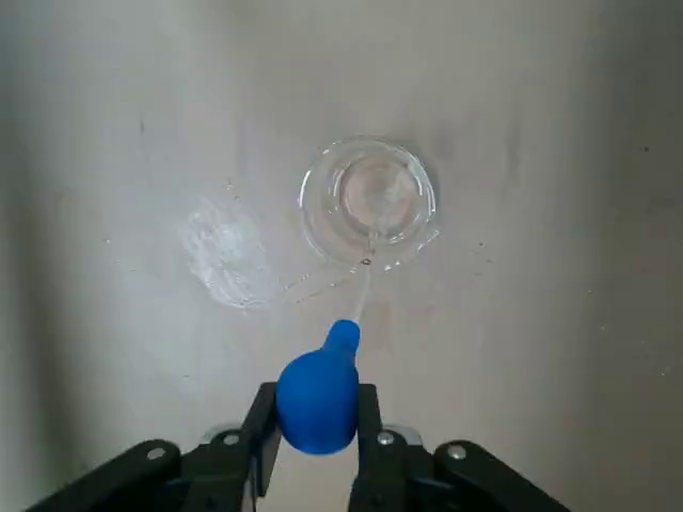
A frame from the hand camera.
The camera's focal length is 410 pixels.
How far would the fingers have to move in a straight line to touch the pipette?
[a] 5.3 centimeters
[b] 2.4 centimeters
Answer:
b
